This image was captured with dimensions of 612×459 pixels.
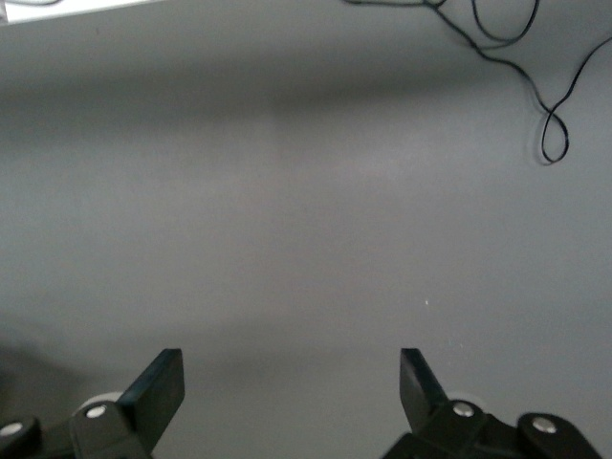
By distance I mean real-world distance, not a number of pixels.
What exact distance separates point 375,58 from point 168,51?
0.308 metres

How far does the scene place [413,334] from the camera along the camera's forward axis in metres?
0.559

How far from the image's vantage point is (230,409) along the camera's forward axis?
578mm

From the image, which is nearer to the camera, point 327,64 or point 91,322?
point 327,64

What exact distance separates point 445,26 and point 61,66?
22.72 inches

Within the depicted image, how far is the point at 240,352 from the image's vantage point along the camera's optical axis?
0.572 meters

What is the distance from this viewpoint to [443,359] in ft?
1.836

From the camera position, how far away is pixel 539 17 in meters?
0.526

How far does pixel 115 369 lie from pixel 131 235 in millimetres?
216

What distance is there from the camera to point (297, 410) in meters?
0.574

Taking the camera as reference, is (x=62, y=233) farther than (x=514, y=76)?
Yes

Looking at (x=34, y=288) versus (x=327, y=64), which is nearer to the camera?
(x=327, y=64)

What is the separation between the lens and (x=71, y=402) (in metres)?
0.588

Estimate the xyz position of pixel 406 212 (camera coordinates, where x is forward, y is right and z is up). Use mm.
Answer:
(549, 146, 27)

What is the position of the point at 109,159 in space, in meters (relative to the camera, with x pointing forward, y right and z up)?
(0.564, -0.305, 0.110)

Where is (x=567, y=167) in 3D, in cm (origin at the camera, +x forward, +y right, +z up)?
(53.6, 37.9, 9.2)

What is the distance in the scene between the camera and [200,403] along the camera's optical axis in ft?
1.899

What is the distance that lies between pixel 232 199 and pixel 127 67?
10.06 inches

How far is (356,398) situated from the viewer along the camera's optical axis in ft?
1.866

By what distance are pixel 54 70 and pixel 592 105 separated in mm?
802
